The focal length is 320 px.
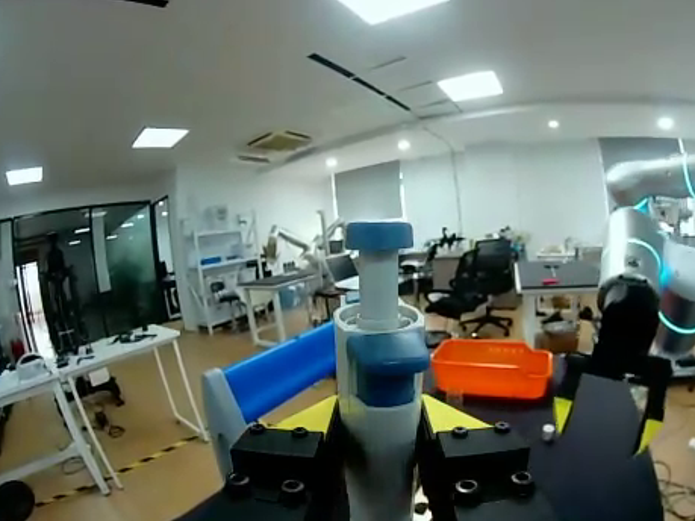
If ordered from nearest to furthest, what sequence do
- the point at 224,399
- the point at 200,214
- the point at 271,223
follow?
the point at 224,399
the point at 200,214
the point at 271,223

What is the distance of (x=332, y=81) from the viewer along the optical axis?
2.698m

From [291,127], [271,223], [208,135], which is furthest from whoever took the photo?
[271,223]

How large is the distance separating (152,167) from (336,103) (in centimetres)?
305.2

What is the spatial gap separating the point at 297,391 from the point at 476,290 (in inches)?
109.36

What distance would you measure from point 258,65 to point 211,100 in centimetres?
74.4

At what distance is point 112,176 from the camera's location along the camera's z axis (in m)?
3.997

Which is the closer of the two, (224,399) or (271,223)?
(224,399)

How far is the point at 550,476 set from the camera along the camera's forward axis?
0.349 m

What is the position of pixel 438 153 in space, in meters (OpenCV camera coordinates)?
(1.593, -1.939, 5.399)

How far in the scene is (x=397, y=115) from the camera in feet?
12.485

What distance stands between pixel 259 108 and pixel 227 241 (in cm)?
248.0

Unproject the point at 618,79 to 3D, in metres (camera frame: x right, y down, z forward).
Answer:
(2.713, -1.972, 2.024)

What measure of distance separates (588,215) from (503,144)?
1847 mm

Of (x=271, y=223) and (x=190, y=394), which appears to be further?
(x=271, y=223)

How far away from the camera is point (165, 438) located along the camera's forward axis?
170.8cm

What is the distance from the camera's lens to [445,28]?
183.9cm

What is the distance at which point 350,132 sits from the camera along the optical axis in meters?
4.337

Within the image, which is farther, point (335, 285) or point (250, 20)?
point (335, 285)

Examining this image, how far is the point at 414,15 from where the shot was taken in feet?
5.607

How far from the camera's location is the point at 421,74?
2.648 meters

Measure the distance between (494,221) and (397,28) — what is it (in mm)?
3890

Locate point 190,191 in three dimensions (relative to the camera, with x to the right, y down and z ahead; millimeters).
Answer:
(-2466, -1090, 4519)
